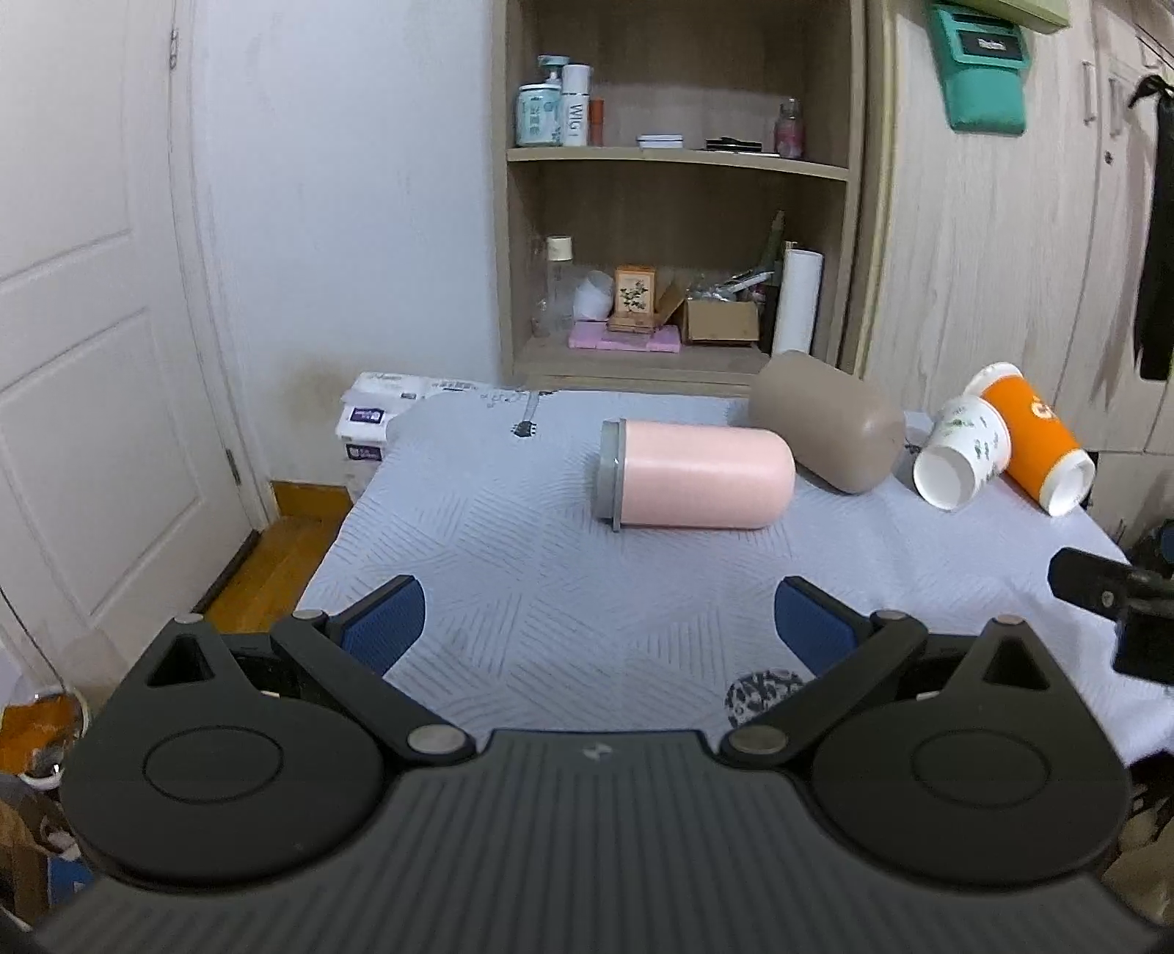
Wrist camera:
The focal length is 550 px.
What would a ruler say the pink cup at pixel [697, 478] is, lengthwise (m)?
0.120m

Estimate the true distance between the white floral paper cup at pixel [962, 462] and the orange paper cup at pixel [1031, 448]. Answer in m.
0.104m

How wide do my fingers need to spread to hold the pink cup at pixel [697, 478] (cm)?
6.3cm

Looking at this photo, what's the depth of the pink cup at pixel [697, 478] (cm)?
31.1cm

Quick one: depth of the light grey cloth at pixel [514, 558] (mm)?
308mm

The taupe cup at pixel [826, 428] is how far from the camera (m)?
0.357m

